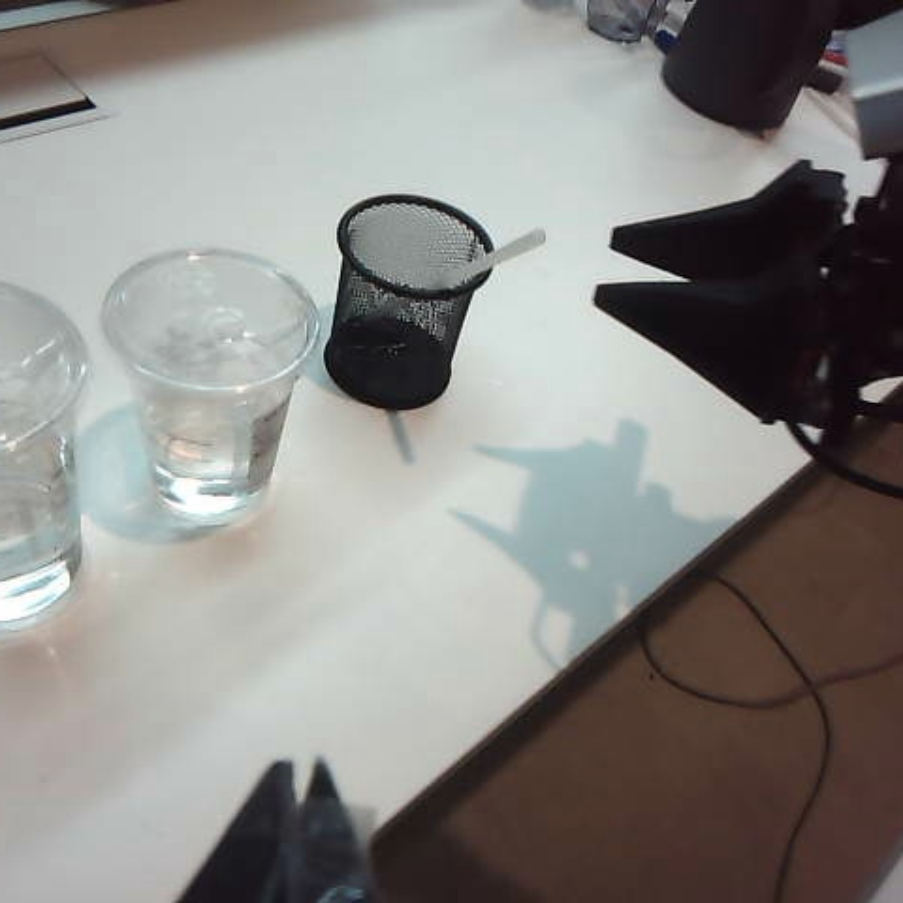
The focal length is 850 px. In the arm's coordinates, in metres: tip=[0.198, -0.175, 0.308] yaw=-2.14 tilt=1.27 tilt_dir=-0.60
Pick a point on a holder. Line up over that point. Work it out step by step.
Holder: pixel (397, 313)
Spot straight below the gripper: below the picture
Error right in the picture: about 0.036 m
Error up in the picture: about 0.346 m
Picture right, in the arm's axes = (cos(yaw), sin(yaw)) = (cos(-2.14), sin(-2.14)) = (-0.539, -0.842)
Picture up, in the arm's axes = (-sin(yaw), cos(yaw)) = (0.842, -0.539)
Move = error right * picture right + error up * picture up = 0.036 * (-0.539, -0.842) + 0.346 * (0.842, -0.539) = (0.272, -0.217) m
Target = tip + move = (0.198, -0.175) + (0.272, -0.217) = (0.470, -0.392) m
Distance to move = sqrt(0.272^2 + (-0.217)^2) = 0.348 m
Lined up before the move (within 0.02 m)? 0.348 >= 0.02, so no
